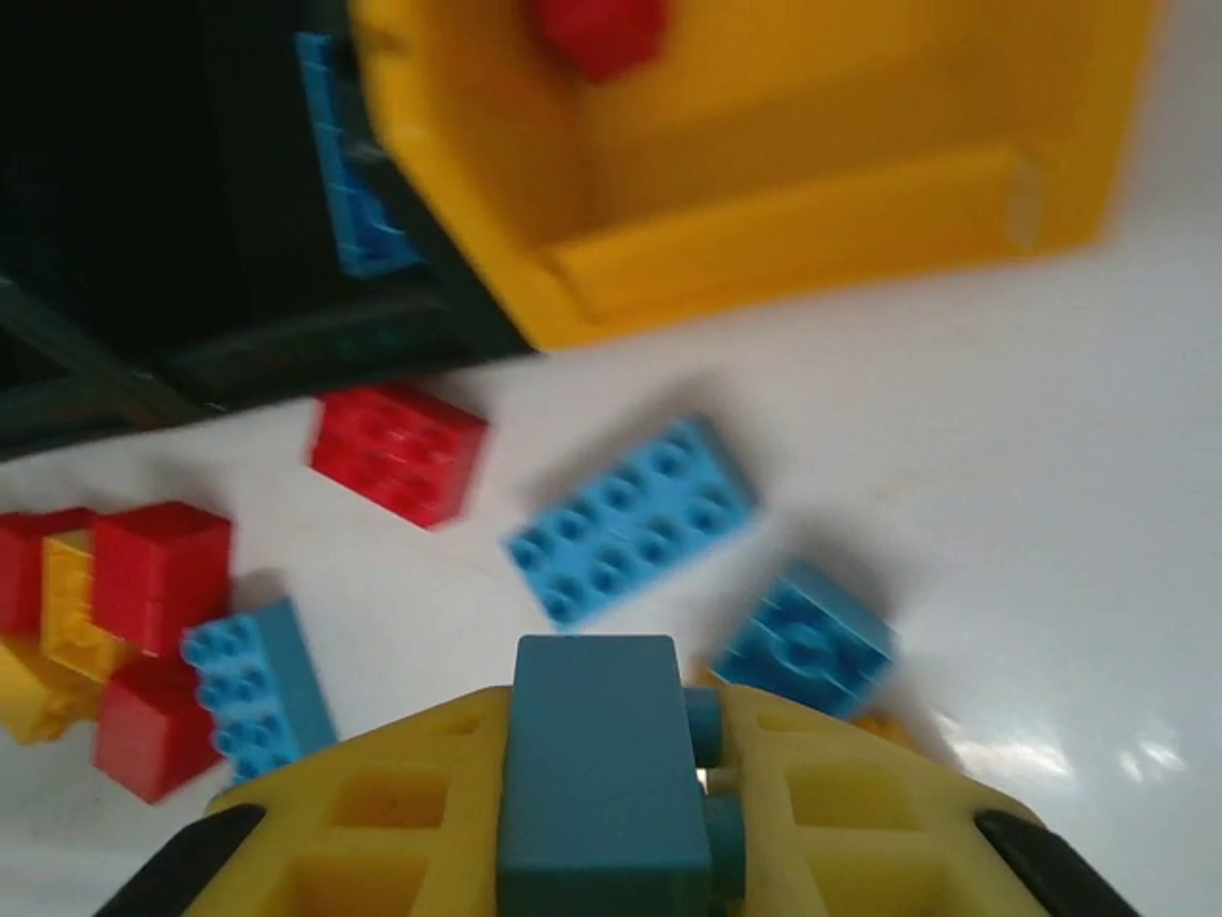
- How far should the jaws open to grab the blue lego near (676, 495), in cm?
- Close to 3.0 cm.
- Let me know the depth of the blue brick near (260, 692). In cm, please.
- It's roughly 24.6 cm from the lens.
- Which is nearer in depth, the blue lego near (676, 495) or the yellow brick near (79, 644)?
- The blue lego is closest.
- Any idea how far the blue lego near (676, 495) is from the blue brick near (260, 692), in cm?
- About 15.9 cm, straight-line.
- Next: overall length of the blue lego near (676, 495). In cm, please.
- 6.5 cm or so.
